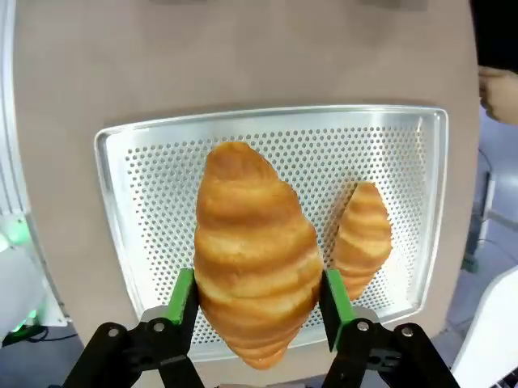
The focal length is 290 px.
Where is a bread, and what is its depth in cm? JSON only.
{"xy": [257, 259], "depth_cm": 11.2}
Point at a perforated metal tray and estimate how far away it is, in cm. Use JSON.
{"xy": [322, 149], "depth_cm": 30.4}
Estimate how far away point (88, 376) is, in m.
0.072
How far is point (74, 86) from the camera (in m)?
0.246
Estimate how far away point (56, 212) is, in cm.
28.0
